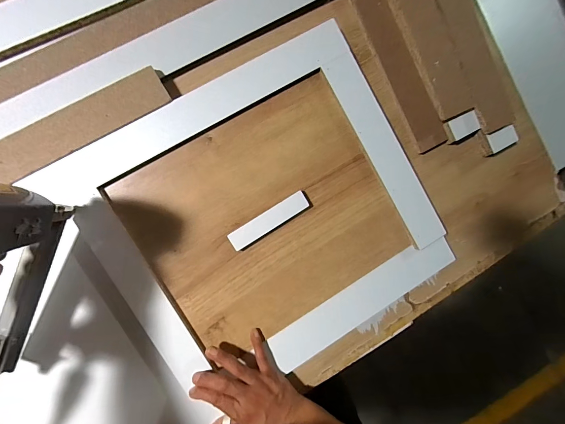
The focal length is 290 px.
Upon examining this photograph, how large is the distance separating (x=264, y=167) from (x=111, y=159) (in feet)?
0.64

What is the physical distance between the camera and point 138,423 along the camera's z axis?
393mm

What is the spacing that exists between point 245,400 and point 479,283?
1.40 metres

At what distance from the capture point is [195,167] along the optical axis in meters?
0.39

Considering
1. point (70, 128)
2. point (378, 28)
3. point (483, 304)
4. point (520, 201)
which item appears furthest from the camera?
point (483, 304)

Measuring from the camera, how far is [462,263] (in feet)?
1.53

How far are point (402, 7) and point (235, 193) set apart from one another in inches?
14.45

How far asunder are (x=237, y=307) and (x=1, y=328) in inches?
10.09

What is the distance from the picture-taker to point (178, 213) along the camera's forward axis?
0.39 m

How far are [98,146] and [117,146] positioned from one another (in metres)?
0.02

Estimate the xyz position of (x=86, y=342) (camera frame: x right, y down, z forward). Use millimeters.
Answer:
(-254, 169, 378)

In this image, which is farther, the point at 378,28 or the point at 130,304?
the point at 378,28

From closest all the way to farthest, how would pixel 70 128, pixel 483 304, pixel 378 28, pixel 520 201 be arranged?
pixel 70 128
pixel 378 28
pixel 520 201
pixel 483 304

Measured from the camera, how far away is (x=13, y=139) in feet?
1.15

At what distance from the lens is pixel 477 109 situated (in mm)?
440

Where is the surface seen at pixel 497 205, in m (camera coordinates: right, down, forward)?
(0.354, -0.010, 0.480)

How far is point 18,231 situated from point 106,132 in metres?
0.17

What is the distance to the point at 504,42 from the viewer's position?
1347mm

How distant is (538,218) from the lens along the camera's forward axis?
19.33 inches

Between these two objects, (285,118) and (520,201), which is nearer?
(285,118)

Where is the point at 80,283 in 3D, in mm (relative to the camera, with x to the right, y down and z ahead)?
(-260, 92, 374)

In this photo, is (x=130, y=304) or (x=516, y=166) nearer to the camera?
(x=130, y=304)

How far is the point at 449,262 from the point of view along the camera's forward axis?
1.490ft
